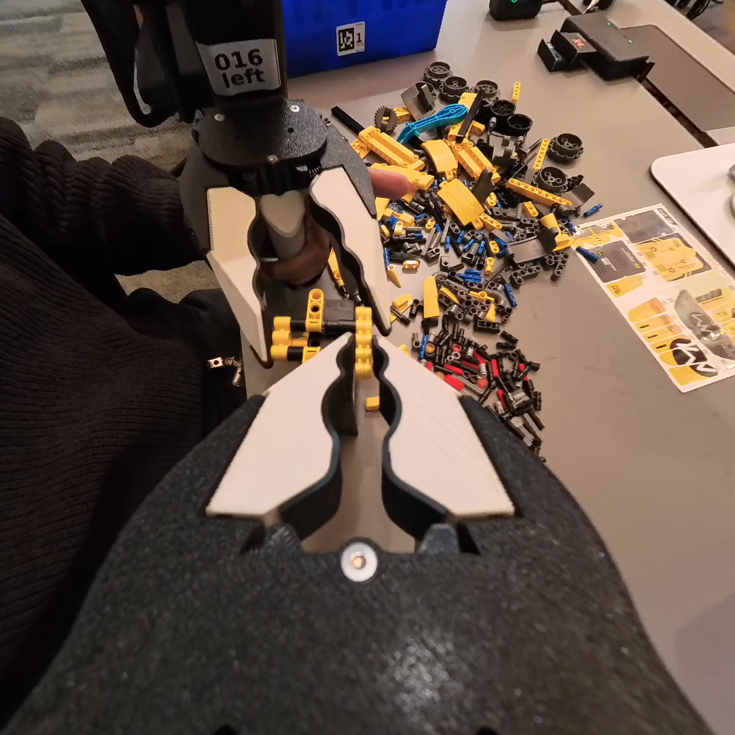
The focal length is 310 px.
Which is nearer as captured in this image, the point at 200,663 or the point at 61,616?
the point at 200,663

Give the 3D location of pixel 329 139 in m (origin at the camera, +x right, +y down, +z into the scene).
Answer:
(-0.023, -0.137, 0.186)

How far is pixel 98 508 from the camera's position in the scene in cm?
20.8

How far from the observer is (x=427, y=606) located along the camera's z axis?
0.154ft

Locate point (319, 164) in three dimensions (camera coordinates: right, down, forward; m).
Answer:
(-0.029, -0.122, 0.186)

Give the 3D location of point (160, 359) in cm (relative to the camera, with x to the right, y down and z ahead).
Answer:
(-19.0, -0.7, 28.4)

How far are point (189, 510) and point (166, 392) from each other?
0.814ft

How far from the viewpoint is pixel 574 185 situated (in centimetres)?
34.5

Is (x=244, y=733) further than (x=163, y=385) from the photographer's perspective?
No

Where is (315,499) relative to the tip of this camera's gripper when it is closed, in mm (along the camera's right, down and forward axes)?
(-11, 44, -85)

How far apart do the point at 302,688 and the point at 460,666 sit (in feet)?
0.069

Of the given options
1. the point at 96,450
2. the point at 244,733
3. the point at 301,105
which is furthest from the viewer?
the point at 96,450

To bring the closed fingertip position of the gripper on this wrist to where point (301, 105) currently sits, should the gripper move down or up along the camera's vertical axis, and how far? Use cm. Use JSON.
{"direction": "up", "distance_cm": 14.4}

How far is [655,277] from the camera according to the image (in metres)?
0.306

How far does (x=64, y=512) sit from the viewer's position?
190 mm

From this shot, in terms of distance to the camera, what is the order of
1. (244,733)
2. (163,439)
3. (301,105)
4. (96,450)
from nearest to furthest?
1. (244,733)
2. (301,105)
3. (96,450)
4. (163,439)

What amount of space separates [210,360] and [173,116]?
1944mm

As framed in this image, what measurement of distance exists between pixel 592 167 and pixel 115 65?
1222mm

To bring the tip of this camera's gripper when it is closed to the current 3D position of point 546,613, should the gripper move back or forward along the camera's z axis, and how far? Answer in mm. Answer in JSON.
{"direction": "back", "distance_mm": 106}

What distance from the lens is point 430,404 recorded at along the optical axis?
0.093 metres

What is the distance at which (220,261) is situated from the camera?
0.153 metres

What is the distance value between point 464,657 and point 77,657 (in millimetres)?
55

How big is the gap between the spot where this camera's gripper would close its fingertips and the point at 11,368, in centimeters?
23.0

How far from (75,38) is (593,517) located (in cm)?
333.5

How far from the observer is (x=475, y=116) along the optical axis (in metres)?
0.391

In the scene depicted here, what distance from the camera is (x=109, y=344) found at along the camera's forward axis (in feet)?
0.864
